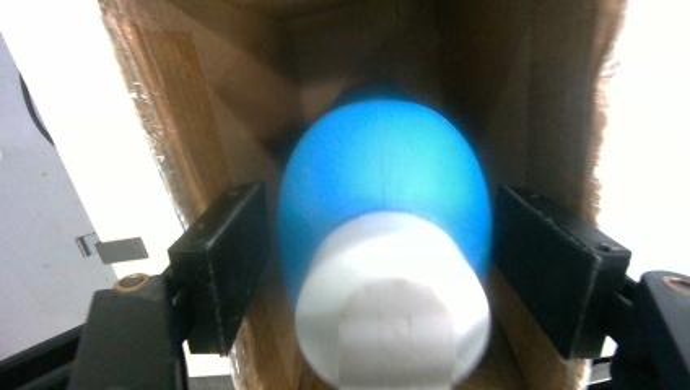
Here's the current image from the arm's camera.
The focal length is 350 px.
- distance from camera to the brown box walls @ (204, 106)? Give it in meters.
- 0.098 meters from the camera.
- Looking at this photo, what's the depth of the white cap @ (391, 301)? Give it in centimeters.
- The white cap @ (391, 301) sits about 4.7 centimeters away.
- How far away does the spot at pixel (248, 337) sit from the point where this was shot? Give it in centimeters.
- Its depth is about 9.3 centimeters.
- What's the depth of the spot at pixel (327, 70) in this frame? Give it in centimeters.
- 22.5 centimeters or so.
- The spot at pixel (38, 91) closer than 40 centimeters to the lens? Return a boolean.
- true
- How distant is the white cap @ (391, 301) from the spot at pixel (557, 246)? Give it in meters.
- That's roughly 0.043 meters.
